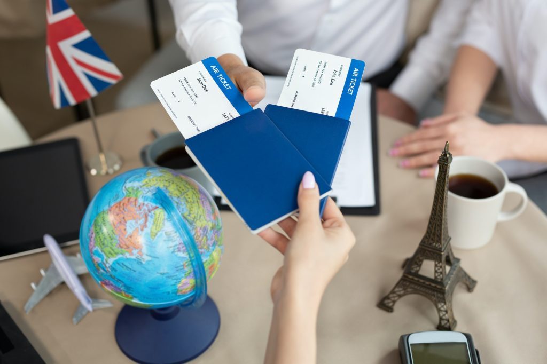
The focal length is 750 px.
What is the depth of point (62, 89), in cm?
89.0
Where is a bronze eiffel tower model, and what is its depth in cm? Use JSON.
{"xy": [437, 254], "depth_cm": 76.5}
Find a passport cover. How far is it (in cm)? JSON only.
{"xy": [254, 167], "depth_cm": 68.2}
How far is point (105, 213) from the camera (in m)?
0.673
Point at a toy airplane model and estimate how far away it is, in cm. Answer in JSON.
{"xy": [67, 276], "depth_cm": 75.2}
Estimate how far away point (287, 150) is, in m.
0.695
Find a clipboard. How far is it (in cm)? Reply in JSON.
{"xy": [374, 163], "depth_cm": 94.9}
